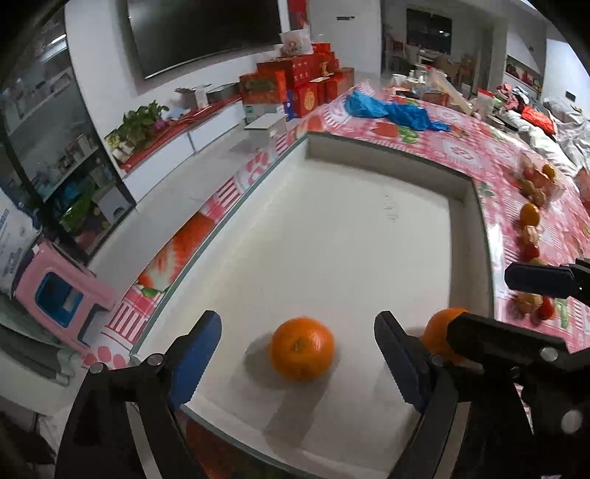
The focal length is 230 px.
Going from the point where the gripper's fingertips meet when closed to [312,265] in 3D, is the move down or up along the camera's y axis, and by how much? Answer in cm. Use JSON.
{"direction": "up", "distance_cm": 2.4}

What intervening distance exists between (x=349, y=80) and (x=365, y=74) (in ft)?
5.765

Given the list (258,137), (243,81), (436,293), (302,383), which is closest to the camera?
(302,383)

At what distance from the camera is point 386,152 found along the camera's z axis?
9.06 inches

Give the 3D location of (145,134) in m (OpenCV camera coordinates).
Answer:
(-0.998, -0.776, 1.108)

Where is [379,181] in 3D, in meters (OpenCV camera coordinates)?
(0.094, -0.080, 0.238)

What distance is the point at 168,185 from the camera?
126.0 centimetres

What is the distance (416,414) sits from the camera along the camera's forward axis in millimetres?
104

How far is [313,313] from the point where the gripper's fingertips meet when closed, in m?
0.029

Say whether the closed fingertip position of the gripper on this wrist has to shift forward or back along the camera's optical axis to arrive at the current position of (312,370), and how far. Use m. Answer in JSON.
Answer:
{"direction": "back", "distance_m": 0.020}

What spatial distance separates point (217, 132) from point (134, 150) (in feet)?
2.188

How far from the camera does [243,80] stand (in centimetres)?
142.9

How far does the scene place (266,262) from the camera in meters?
0.184

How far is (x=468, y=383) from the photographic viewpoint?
54 millimetres

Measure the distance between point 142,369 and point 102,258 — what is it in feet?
4.510

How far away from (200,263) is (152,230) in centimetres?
113.0

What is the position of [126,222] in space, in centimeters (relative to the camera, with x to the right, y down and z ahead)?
(-103.9, -17.9, 109.2)

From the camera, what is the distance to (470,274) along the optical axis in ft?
0.512

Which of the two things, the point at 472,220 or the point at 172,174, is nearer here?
the point at 472,220

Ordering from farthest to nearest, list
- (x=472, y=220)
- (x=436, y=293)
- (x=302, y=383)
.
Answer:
(x=472, y=220)
(x=436, y=293)
(x=302, y=383)

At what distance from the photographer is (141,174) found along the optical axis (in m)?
1.080

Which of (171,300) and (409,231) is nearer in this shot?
(171,300)

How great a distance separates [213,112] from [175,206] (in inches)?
31.68

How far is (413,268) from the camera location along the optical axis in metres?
0.170

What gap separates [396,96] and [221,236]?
63.3 centimetres

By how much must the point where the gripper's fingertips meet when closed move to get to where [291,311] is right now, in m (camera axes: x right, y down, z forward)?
(-0.004, 0.008, 0.027)

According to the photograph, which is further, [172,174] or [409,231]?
[172,174]
